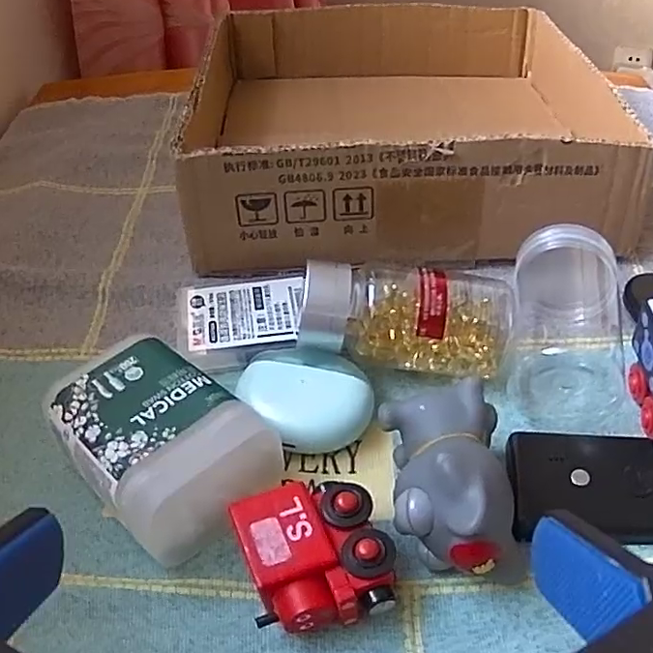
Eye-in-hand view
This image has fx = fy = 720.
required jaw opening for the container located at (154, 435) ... 6.2 cm.
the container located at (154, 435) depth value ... 26.1 cm.
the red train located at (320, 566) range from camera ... 23.6 cm.
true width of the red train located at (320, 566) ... 4.8 cm.
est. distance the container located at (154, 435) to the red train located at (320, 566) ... 7.8 cm.
